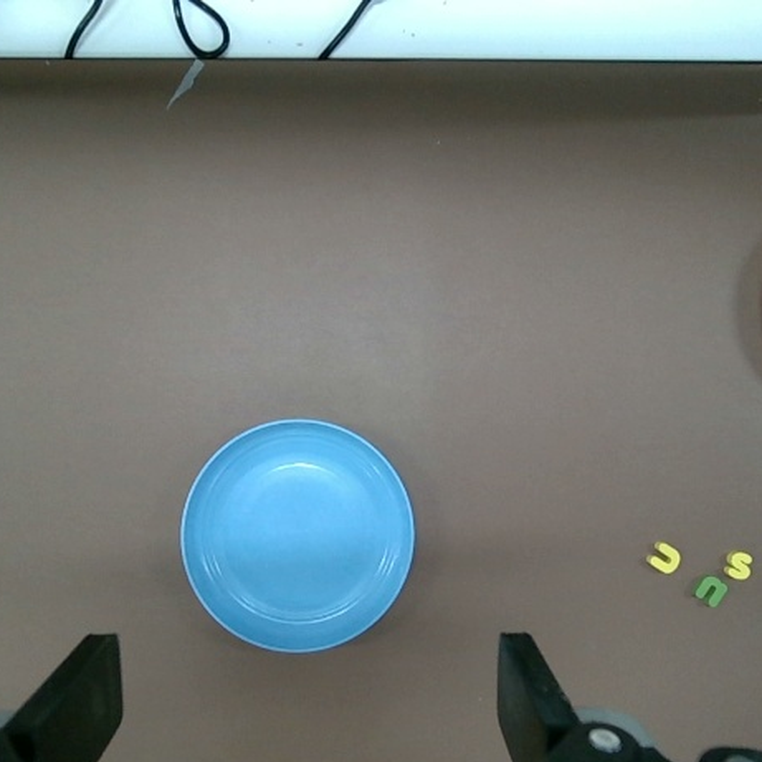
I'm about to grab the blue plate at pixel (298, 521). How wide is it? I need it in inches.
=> 7.7
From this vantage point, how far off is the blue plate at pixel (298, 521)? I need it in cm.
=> 55.9
